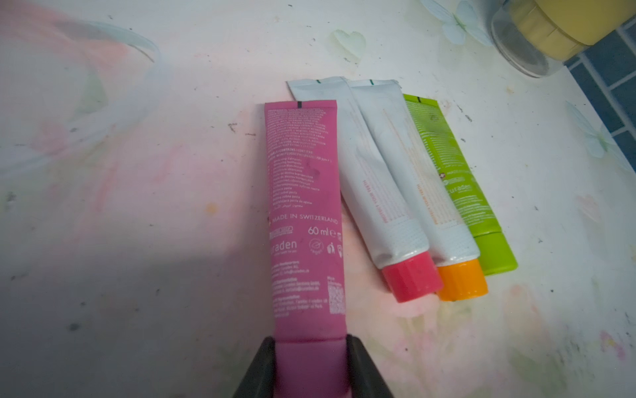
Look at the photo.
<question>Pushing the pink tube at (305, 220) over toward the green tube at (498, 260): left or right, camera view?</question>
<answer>right</answer>
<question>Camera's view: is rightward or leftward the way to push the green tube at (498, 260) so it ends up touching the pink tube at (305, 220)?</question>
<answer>leftward</answer>
